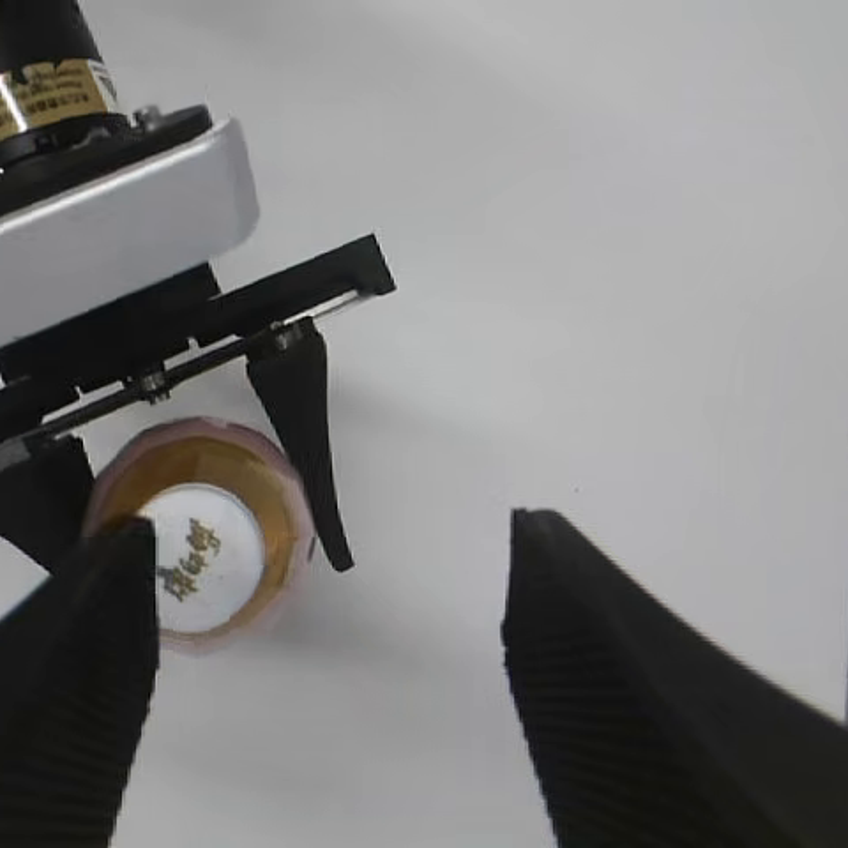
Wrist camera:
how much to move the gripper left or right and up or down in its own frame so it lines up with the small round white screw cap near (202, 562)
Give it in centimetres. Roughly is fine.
Shift 3 centimetres to the left and 3 centimetres down.
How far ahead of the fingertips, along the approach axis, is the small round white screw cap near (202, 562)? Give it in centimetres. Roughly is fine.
4 centimetres.
